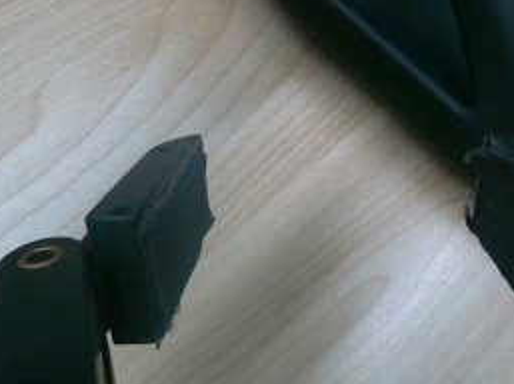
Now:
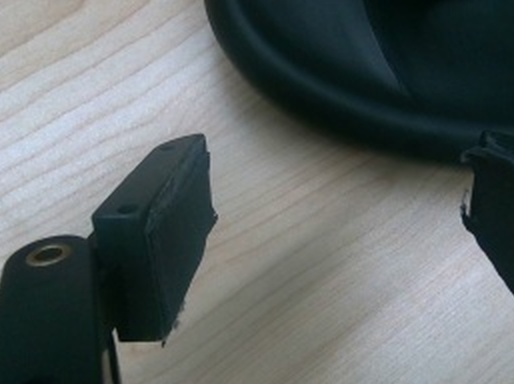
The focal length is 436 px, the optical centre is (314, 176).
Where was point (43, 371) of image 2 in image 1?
on the gripper
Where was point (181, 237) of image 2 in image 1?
on the gripper
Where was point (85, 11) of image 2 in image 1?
[39, 133]
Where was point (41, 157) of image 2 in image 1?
hidden
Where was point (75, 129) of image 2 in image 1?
hidden
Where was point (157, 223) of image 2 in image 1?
on the gripper
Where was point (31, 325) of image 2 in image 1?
on the gripper
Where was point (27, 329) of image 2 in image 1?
on the gripper
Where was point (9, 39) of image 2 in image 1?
out of view
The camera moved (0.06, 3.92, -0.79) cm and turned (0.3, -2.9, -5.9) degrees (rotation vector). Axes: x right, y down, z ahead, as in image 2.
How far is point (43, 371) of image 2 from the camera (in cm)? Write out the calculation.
In image 1: it moves with the camera, so can't triangulate
Depth ≈ 5.2 cm
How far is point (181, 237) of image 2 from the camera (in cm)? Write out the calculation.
In image 1: it moves with the camera, so can't triangulate
Depth ≈ 8.7 cm
